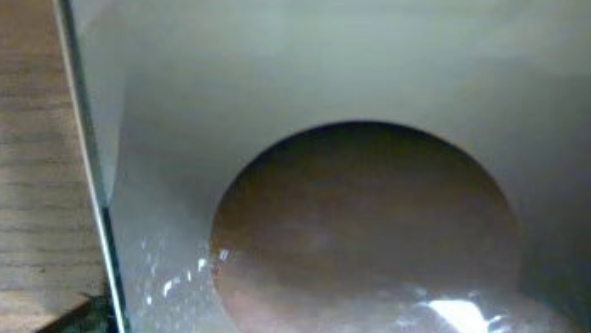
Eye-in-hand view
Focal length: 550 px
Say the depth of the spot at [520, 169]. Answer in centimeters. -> That's 8.0cm.
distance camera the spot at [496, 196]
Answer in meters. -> Depth: 0.082m.
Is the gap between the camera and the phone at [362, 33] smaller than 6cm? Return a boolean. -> False
